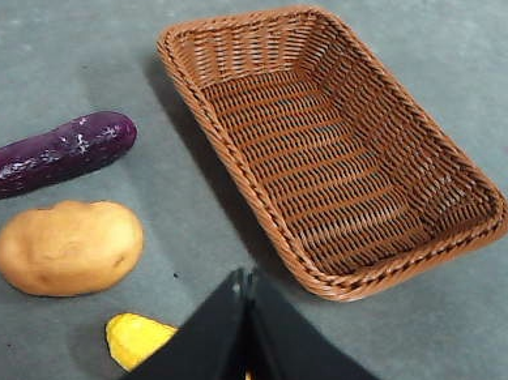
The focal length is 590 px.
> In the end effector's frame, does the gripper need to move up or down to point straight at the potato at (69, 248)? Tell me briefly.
Move the gripper down.
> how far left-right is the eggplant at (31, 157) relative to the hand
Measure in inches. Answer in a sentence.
Taken left-right from the claw, the eggplant at (31, 157) is located 6.2 inches left.
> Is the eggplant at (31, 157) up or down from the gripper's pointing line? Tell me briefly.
The gripper should go down.
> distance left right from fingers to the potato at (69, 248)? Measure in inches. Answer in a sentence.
Measured left/right from the fingertips, the potato at (69, 248) sits 4.3 inches left.
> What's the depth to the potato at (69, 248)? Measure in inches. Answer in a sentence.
Along the camera's viewing axis, the potato at (69, 248) is 14.6 inches out.
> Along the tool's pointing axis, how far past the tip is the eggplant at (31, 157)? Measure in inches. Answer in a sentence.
For the fingertips to be even with the eggplant at (31, 157), the arm must advance 11.8 inches.
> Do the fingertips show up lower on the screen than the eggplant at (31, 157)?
Yes.
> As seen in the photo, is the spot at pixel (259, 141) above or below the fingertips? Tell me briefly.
In the photo, the spot at pixel (259, 141) is above the fingertips.
